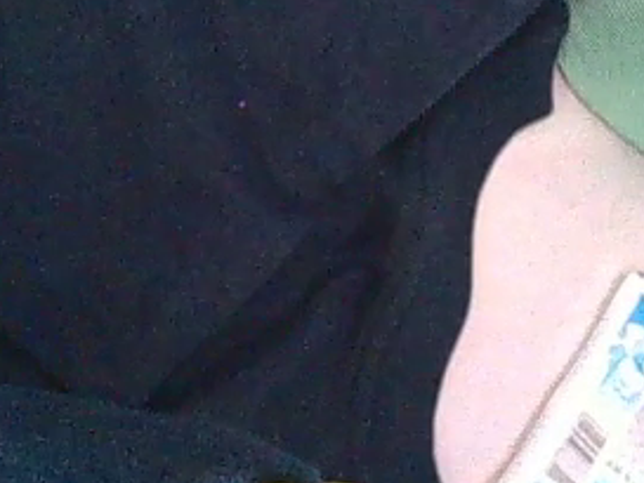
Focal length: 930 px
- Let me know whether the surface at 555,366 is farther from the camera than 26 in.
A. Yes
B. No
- B.
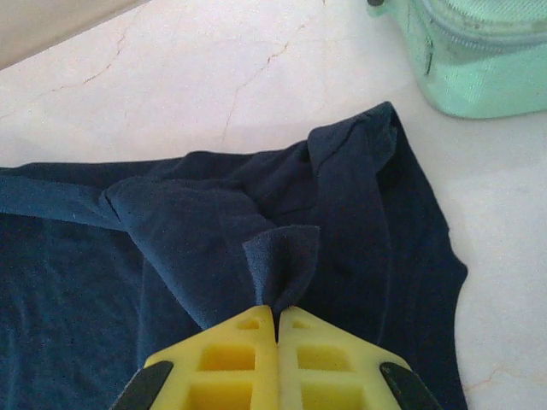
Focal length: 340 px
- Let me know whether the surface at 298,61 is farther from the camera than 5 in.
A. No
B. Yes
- B.
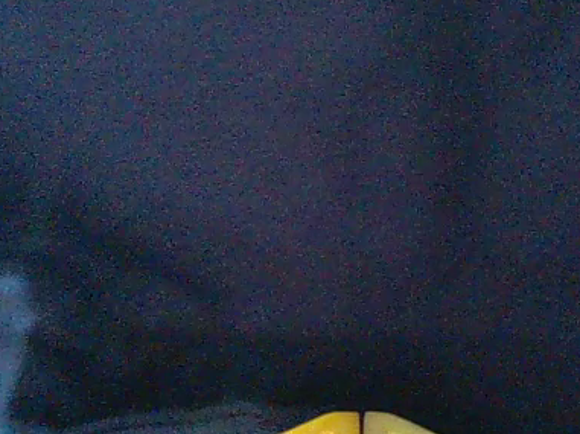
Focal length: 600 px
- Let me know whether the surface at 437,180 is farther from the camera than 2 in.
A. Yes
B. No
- A.
